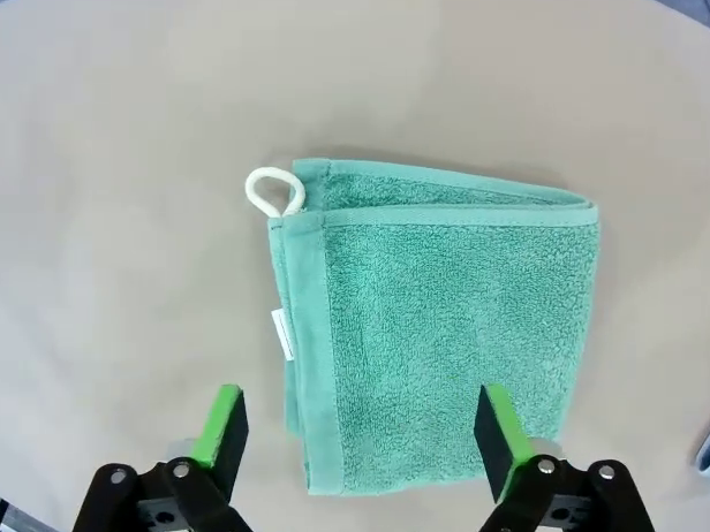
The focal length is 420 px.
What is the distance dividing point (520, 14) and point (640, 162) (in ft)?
0.353

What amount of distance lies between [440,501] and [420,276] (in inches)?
7.48

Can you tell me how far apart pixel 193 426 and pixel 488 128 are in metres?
0.281

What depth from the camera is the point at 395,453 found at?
0.240 metres

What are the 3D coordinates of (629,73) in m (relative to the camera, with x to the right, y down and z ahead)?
(0.155, -0.110, 0.184)

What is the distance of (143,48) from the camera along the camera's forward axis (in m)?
0.206

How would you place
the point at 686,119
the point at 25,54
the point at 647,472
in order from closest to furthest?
the point at 686,119
the point at 25,54
the point at 647,472

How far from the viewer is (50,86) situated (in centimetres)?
21.6

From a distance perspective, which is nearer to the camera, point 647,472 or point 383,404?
point 383,404

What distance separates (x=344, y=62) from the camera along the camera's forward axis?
201 millimetres

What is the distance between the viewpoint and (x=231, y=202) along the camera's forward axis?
0.229 metres

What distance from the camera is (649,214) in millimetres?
206

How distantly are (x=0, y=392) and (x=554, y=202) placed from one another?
0.515 m

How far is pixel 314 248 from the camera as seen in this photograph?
0.208 m

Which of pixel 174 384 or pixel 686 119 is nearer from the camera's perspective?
pixel 686 119

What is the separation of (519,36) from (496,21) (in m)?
0.014

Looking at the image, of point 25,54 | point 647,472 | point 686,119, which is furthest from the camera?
point 647,472

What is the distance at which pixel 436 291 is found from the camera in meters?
0.216

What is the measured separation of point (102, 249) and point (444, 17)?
0.828 feet

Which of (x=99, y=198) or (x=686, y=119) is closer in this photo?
(x=686, y=119)

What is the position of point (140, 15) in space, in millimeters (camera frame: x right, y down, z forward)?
(-130, -153, 199)

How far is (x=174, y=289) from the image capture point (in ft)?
0.816

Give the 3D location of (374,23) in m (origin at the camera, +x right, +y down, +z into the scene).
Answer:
(0.010, -0.126, 0.193)
